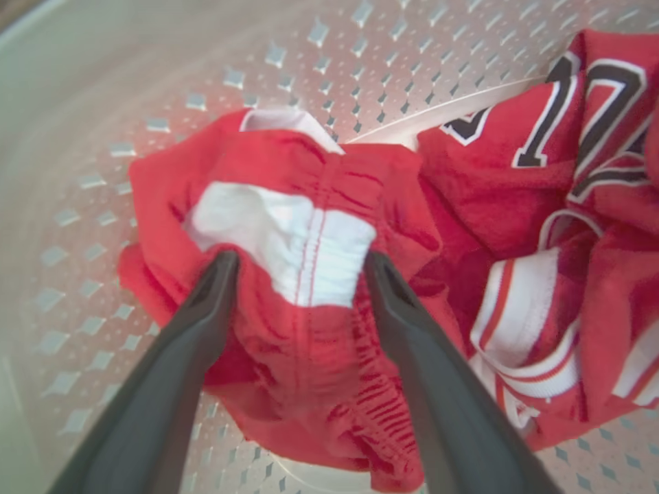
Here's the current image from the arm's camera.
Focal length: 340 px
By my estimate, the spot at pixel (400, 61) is 126 mm from the camera.
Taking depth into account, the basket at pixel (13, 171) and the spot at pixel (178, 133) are 44 mm apart.
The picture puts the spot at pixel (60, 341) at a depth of 104 mm.
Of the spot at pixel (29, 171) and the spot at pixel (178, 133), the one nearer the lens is the spot at pixel (29, 171).
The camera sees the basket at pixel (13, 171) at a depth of 73 mm.
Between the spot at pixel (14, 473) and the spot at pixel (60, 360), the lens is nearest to the spot at pixel (14, 473).
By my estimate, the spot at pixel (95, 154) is 91 mm from the camera.
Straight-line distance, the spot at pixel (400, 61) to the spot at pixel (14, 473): 178 mm.
